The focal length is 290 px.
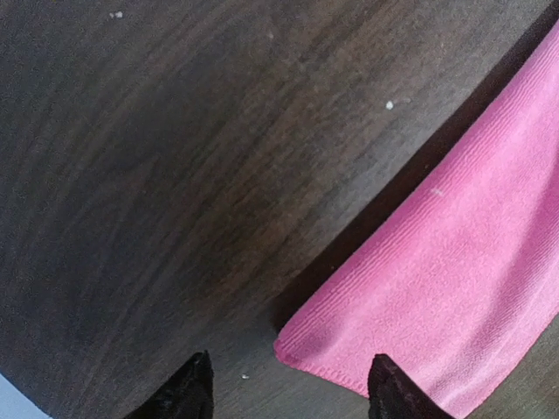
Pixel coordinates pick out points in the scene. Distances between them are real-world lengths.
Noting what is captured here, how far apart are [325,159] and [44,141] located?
0.12m

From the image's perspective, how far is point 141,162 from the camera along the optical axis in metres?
0.10

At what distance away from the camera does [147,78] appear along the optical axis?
89 mm

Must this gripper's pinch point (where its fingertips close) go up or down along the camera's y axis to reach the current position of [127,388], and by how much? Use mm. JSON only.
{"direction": "down", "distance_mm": 36}

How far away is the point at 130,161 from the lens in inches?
3.79

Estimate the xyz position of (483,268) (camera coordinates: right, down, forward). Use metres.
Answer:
(0.089, 0.023, 0.112)

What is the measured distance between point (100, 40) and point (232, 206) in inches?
3.37

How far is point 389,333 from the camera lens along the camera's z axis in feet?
0.38

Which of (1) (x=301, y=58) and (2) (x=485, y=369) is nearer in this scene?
(1) (x=301, y=58)

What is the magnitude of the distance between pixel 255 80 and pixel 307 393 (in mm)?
139

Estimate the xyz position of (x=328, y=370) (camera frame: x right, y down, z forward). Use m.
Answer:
(0.018, 0.066, 0.114)

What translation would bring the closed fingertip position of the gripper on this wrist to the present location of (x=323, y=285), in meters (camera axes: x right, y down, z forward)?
(0.013, -0.027, 0.016)

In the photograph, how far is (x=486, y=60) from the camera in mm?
95

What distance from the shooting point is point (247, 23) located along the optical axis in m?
0.09

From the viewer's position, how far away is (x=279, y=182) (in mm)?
102

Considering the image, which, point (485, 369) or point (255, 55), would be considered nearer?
point (255, 55)

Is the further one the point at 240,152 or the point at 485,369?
the point at 485,369

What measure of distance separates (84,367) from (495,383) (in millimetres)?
238

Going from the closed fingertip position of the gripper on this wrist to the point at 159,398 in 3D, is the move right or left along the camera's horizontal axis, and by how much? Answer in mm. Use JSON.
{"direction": "left", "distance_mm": 34}

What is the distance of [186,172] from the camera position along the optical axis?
0.10m

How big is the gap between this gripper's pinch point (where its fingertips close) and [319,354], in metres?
0.02

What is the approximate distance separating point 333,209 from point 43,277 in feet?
0.44

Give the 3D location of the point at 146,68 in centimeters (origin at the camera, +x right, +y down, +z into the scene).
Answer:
(-5.1, -5.4, 8.9)

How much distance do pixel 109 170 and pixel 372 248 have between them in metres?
0.10

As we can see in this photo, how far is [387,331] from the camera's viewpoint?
0.11 m
